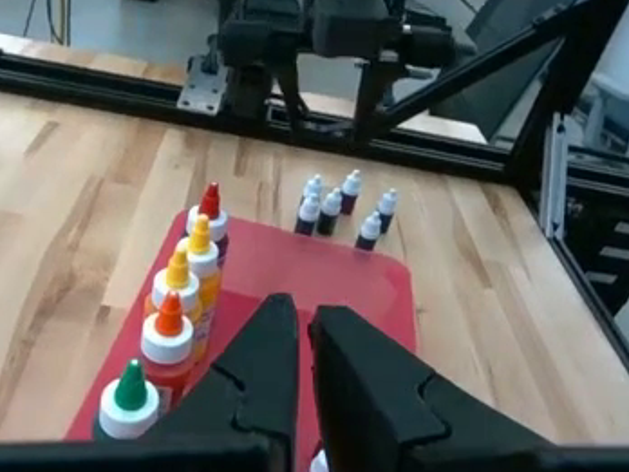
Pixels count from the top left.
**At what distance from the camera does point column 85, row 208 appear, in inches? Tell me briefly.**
From where the picture was taken, point column 85, row 208 is about 20.8 in away.

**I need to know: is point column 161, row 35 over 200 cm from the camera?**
yes

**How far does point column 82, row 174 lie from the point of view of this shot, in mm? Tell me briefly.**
Seen from the camera, point column 82, row 174 lies at a depth of 572 mm.

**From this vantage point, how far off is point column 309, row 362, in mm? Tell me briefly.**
The distance between the lens and point column 309, row 362 is 415 mm.

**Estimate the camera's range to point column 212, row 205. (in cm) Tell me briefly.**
From the viewpoint of this photo, point column 212, row 205 is 39.0 cm away.

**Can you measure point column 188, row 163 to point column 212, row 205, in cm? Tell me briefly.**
As the crow flies, point column 188, row 163 to point column 212, row 205 is 26.6 cm.

